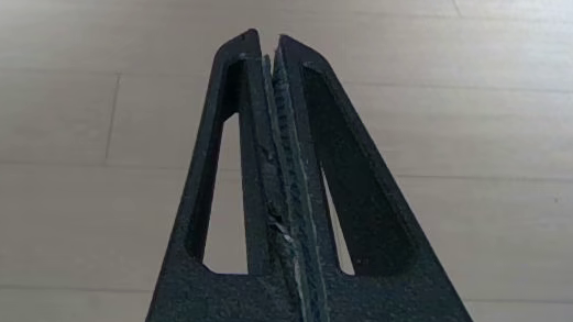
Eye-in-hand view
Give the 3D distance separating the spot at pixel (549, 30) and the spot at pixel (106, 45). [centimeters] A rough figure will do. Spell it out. Seventy-eight centimetres.
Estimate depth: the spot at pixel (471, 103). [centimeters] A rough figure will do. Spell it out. One hundred fourteen centimetres.
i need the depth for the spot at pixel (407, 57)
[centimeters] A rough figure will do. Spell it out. One hundred twenty-one centimetres.
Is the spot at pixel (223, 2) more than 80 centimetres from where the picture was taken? Yes.
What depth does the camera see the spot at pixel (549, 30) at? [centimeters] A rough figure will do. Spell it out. One hundred thirty centimetres.
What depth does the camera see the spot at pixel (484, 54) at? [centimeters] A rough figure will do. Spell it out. One hundred twenty-four centimetres.
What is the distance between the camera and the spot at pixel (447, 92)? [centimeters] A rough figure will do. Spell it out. One hundred sixteen centimetres.
